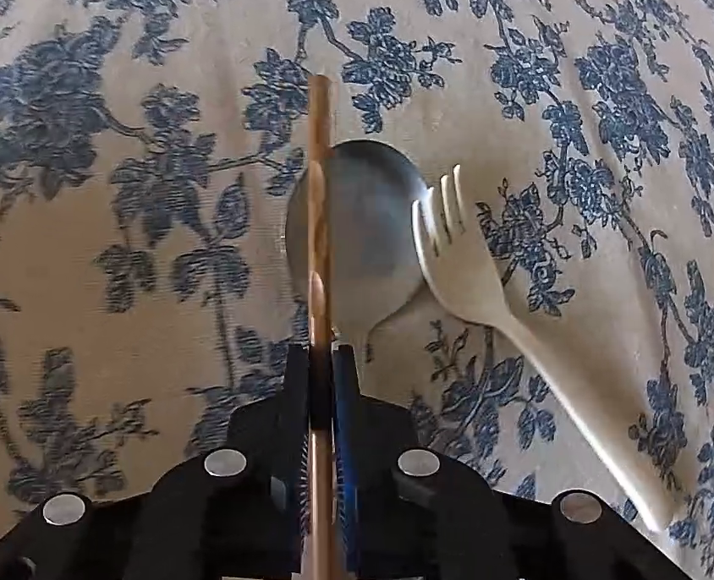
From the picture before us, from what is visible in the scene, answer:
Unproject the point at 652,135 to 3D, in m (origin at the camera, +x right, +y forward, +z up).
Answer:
(0.134, 0.198, 0.065)

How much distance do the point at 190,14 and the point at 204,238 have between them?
0.275 feet

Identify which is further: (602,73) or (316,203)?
(602,73)

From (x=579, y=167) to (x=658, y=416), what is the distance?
0.319 ft

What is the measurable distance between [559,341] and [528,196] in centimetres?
5.0

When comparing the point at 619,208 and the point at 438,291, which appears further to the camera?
the point at 619,208

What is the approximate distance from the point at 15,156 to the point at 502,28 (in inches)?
7.46

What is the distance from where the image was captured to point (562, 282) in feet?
0.546

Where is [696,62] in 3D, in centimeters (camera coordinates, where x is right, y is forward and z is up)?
(19.6, 22.7, 12.1)

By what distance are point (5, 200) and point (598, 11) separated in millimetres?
267

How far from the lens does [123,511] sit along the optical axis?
0.238ft

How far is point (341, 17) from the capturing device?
17.1 cm

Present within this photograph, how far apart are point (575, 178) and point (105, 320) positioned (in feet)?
0.542

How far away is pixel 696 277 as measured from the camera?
0.606ft

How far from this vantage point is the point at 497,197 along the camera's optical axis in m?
0.168

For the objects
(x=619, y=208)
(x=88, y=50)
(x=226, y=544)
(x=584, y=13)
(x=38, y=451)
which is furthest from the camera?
(x=584, y=13)

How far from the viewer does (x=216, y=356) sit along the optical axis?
13.4 centimetres

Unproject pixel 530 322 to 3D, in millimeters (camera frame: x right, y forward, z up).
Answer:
(55, 160, -11)

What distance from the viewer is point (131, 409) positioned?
0.126 meters

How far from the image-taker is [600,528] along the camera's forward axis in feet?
0.224

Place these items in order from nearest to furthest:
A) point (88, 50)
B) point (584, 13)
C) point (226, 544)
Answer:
1. point (226, 544)
2. point (88, 50)
3. point (584, 13)

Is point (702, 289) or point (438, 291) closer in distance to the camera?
point (438, 291)

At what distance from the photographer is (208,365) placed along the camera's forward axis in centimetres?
13.3
